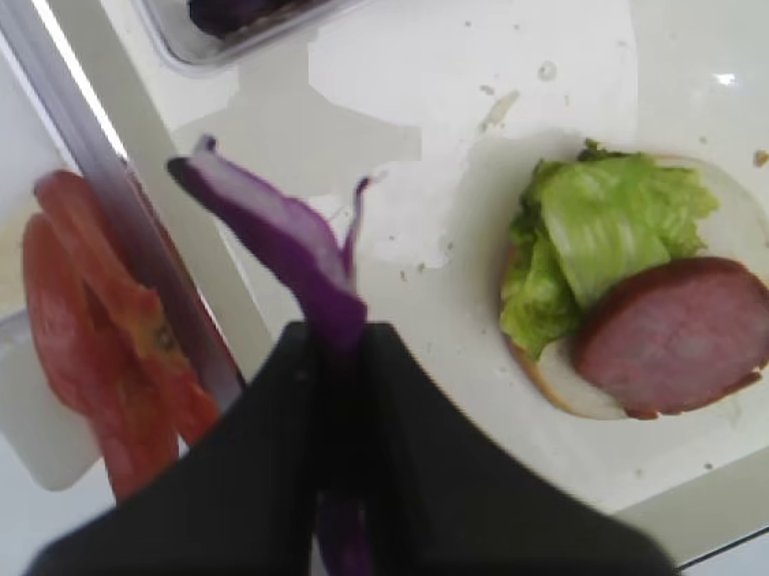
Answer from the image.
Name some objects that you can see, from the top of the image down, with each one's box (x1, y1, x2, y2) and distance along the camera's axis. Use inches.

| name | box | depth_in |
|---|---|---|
| green lettuce leaf | [501, 142, 718, 358] | 7.4 |
| red tomato slice | [36, 172, 219, 445] | 6.3 |
| red tomato slice | [23, 214, 178, 500] | 6.9 |

